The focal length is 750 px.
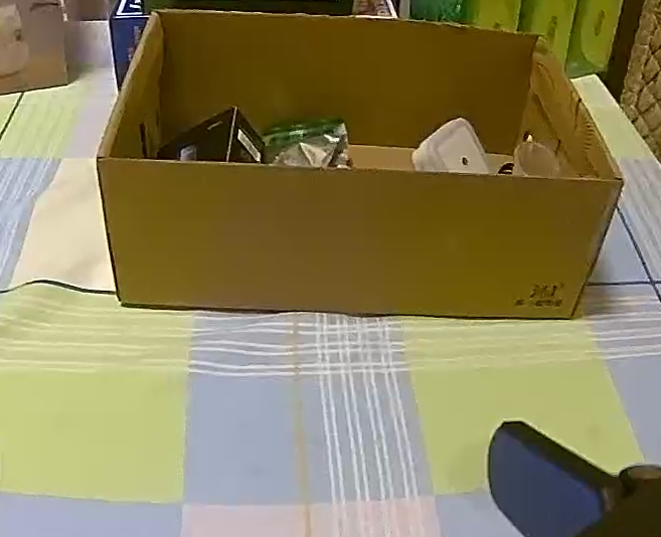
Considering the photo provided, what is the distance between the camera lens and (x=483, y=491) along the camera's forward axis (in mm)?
434

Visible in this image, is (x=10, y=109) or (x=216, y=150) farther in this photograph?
(x=10, y=109)

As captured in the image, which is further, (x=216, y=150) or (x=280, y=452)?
(x=216, y=150)

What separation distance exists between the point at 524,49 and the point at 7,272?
0.463 metres

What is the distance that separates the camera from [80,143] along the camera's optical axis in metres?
0.658

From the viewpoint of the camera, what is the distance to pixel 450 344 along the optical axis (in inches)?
20.48

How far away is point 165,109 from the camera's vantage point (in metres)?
0.645

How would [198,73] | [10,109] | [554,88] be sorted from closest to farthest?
[554,88] → [198,73] → [10,109]

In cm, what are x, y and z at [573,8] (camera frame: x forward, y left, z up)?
(75.9, -27.2, 28.0)

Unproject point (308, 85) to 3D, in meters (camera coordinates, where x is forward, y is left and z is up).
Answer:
(0.636, 0.018, 0.158)

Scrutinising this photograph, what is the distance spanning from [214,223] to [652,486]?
1.303 ft

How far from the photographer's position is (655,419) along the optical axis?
1.579 ft

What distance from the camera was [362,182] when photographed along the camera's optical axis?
448mm

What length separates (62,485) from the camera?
16.09 inches

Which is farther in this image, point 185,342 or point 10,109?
point 10,109

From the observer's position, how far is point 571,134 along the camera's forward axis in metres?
0.535

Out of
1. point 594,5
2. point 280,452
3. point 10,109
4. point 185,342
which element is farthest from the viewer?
point 594,5

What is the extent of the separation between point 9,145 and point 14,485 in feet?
1.194

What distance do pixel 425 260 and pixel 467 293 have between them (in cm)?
4.6

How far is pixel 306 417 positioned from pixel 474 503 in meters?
0.118

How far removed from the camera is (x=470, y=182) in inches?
17.78

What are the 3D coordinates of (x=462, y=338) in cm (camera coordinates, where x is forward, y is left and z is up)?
(52.6, -9.4, -4.9)

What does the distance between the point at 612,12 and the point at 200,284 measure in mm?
592
